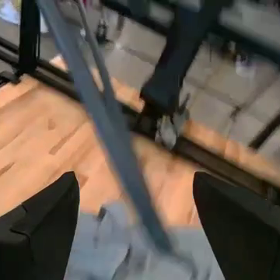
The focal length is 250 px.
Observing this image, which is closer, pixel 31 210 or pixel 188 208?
pixel 31 210

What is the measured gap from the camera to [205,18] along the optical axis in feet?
1.690

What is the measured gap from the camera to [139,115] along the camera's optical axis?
2.208 feet

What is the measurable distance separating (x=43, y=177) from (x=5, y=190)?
2.86 inches

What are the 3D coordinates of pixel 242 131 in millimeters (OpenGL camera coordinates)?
(855, 68, -2219)

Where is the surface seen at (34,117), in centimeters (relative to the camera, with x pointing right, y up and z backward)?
(-24.8, 5.2, -56.8)

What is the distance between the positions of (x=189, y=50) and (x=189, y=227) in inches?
14.15

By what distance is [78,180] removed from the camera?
0.492 meters

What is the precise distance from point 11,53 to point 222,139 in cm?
66.9

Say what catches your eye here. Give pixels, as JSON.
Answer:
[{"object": "blurred hanger bar", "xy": [102, 116]}]

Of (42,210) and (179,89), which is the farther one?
(179,89)

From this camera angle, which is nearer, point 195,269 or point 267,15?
point 195,269

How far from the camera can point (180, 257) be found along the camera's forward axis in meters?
0.405

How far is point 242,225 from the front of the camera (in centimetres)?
7.6

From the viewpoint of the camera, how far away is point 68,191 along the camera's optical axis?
0.081 metres

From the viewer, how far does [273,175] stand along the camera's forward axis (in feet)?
2.335

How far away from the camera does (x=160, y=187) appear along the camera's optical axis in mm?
549

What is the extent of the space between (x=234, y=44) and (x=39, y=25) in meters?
0.595
